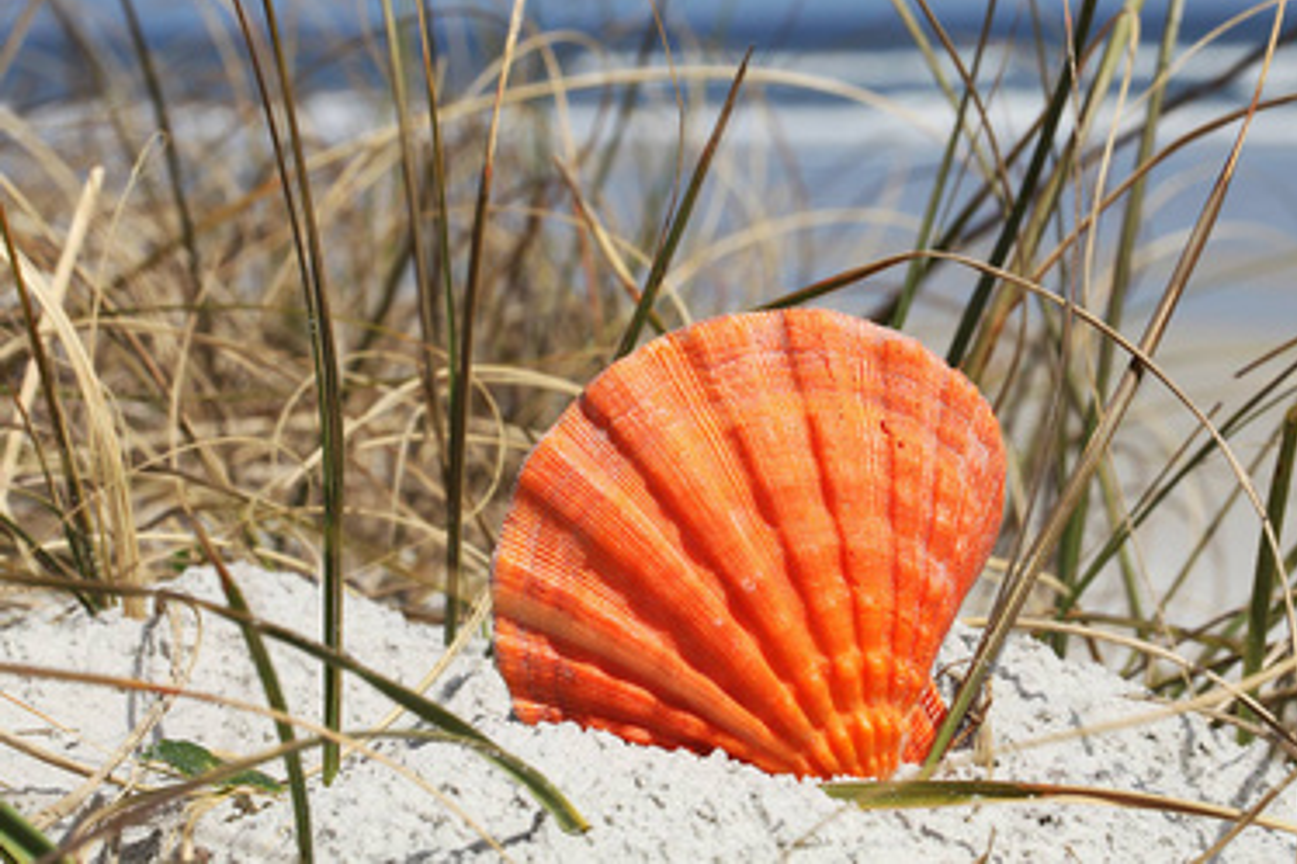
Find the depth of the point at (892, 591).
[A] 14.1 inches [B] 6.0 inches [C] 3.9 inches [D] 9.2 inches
[A]
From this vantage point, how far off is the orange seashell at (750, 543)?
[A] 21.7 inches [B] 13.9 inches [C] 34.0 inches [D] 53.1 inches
[B]
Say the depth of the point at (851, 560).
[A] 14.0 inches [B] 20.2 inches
[A]
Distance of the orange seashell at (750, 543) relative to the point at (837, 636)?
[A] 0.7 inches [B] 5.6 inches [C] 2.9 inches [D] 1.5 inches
[A]
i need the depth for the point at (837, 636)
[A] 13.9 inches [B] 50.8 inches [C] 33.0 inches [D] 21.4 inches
[A]
